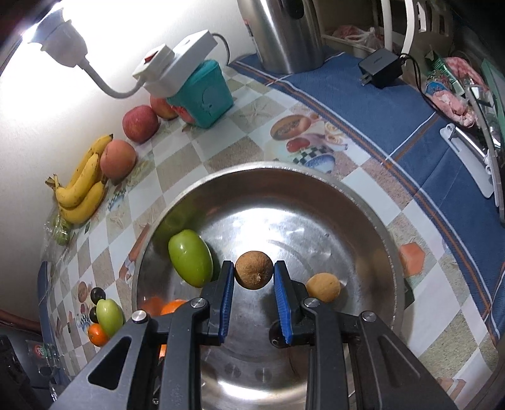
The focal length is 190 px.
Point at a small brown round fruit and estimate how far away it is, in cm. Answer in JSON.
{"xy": [253, 270], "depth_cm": 11.2}
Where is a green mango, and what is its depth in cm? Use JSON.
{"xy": [190, 258], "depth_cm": 15.3}
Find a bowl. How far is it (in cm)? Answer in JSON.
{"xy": [376, 218], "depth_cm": 11.6}
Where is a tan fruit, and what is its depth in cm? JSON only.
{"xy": [323, 288], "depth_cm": 12.3}
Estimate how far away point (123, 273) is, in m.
0.212
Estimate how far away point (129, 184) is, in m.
0.274
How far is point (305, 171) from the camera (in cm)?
14.6
